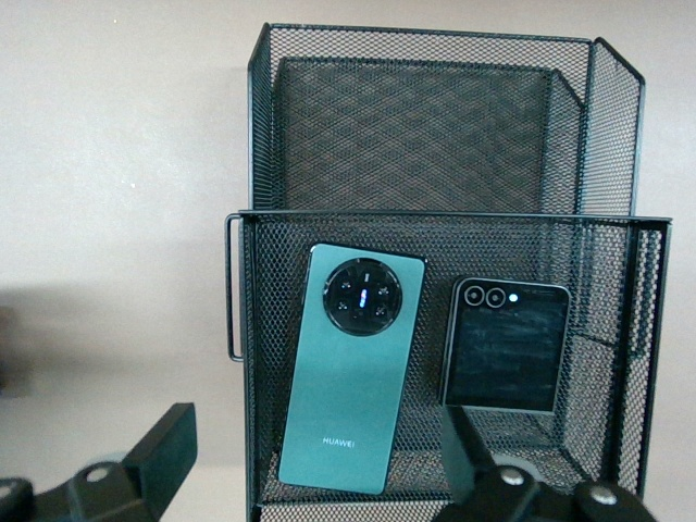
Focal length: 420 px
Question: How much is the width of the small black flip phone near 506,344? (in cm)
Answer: 7.3 cm

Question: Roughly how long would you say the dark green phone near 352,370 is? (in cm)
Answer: 15.3 cm

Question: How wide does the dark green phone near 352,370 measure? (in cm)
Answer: 6.8 cm

